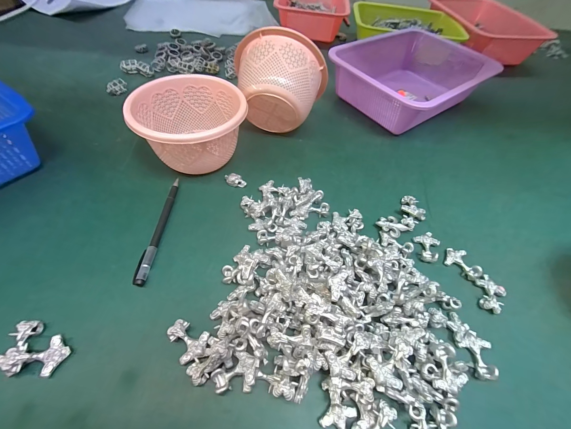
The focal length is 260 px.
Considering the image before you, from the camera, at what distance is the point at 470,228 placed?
1.152 feet

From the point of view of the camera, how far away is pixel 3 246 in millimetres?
280

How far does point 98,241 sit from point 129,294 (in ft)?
0.28

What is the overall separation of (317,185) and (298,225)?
0.272 ft

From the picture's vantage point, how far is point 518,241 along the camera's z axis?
344 mm

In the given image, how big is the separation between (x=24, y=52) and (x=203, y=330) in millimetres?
733

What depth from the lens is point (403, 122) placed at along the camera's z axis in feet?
1.43

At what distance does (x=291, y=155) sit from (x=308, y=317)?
0.26m

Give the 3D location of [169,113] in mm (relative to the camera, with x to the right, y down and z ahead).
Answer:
(-178, -154, 394)

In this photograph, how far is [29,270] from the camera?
0.27m

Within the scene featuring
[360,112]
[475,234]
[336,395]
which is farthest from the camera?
[360,112]

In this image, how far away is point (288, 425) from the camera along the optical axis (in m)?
0.21

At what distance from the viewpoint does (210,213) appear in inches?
13.36

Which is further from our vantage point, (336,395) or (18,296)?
(18,296)

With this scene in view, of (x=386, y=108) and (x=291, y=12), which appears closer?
(x=386, y=108)

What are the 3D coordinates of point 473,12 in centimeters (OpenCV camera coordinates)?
(56.1, -60.3, 77.2)

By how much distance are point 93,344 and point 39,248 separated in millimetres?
131

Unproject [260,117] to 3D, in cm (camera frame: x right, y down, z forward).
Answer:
(-3.9, -15.5, 41.0)

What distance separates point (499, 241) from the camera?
343 millimetres

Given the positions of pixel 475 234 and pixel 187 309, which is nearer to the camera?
pixel 187 309

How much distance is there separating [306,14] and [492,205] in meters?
0.60

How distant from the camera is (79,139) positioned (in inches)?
15.84

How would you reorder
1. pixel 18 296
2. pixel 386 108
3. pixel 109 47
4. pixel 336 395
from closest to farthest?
pixel 336 395, pixel 18 296, pixel 386 108, pixel 109 47
